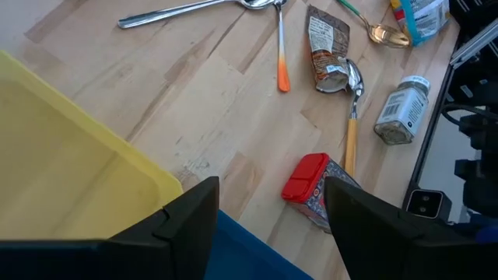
[INFO] the yellow tray @ x=63, y=164 sideways correction (cm; use signs: + is right): -17
[INFO] the yellow tray @ x=63, y=164 distance along gripper axis (cm): 10
